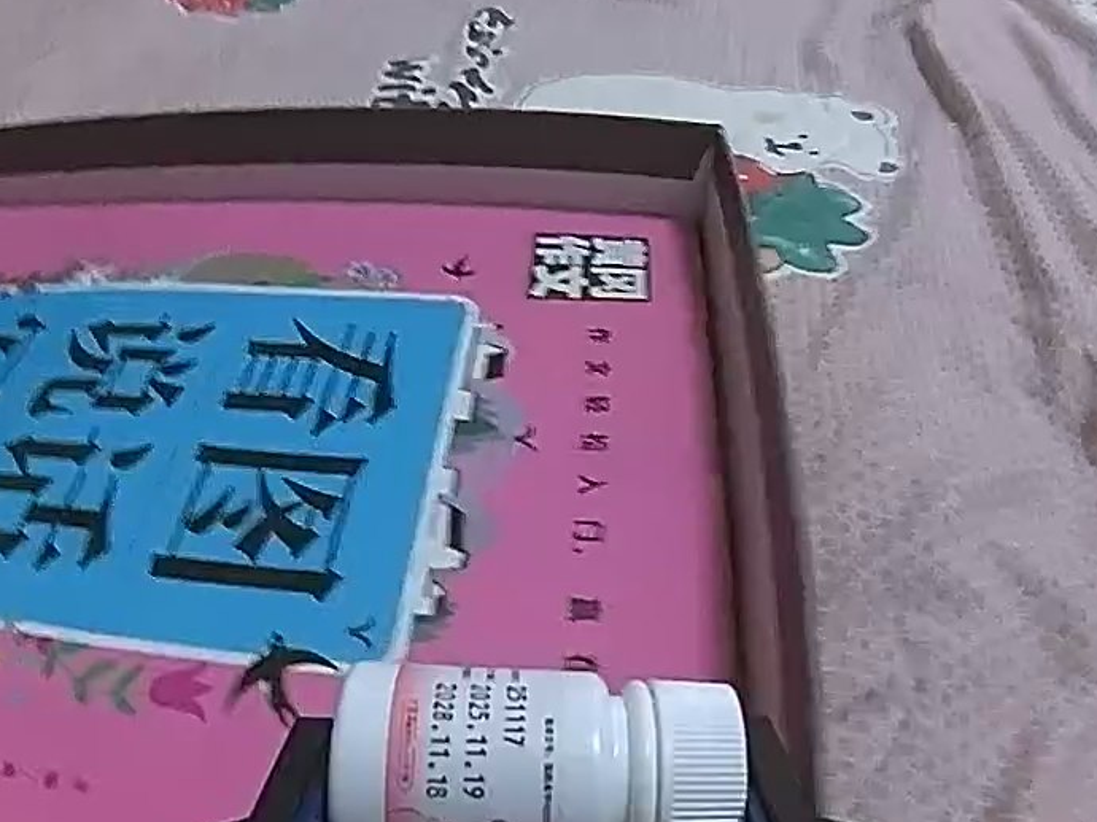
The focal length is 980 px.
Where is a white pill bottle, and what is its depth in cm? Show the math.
Pixel: (528, 771)
Opposite edges: (329, 770), (745, 785)
Span in pixels = √((745 - 329)² + (785 - 770)²) = 416 px
Actual span ≈ 4.4 cm
Depth = focal length · actual span / span in pixels = 980 · 4.4 / 416 = 10.4 cm
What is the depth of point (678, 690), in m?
0.107
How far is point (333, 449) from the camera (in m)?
0.205
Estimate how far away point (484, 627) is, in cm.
17.3
